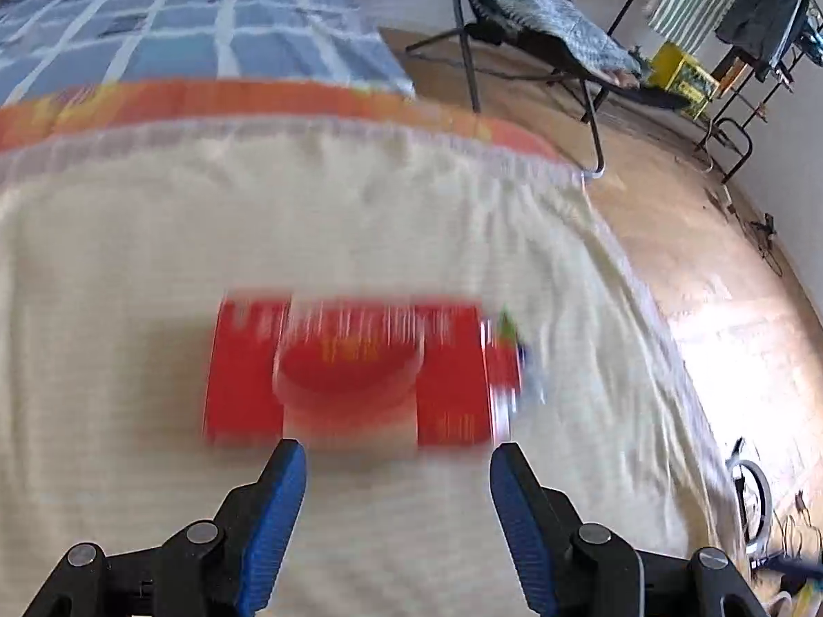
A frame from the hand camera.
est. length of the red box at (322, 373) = 15 cm
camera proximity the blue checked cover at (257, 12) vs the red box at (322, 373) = the red box
